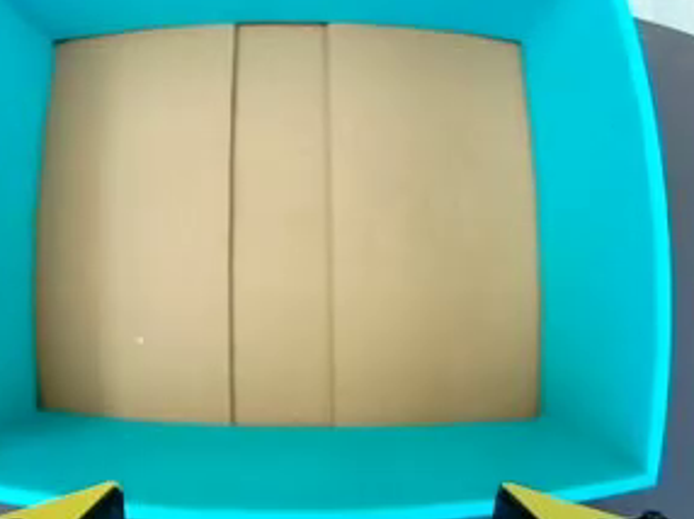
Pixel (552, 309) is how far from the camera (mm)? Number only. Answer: 327
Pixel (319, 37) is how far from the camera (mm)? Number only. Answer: 345
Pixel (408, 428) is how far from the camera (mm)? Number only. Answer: 321
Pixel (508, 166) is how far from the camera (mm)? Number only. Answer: 349
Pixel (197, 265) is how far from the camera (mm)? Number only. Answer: 327
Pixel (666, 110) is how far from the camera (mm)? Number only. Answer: 370
